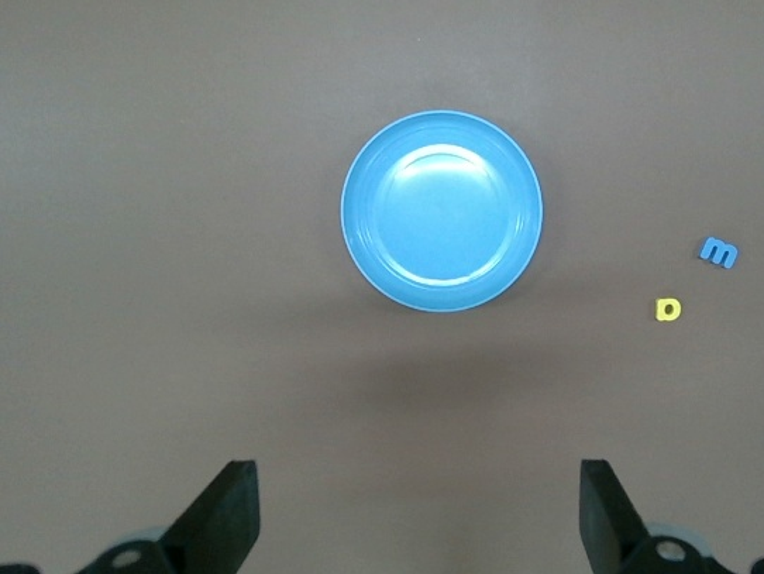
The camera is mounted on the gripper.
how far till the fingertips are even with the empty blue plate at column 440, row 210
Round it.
Close to 40 cm.
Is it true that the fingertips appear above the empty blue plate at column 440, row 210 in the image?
No.
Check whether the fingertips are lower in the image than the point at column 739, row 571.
No.
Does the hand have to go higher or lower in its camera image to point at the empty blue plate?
Shift up.
